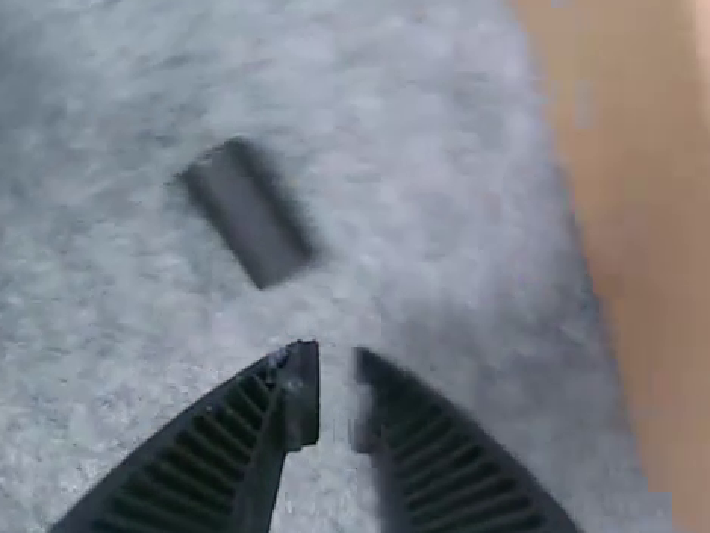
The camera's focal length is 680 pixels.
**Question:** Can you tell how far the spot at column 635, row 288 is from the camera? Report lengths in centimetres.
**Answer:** 17.5 centimetres

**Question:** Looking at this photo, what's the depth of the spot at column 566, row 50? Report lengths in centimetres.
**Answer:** 16.2 centimetres

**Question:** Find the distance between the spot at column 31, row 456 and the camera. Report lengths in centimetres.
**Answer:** 17.6 centimetres

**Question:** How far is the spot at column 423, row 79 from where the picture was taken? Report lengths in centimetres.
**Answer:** 17.9 centimetres

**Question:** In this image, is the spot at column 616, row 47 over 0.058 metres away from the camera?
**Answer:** yes

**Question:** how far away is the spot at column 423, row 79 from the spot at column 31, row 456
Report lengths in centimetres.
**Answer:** 13.9 centimetres

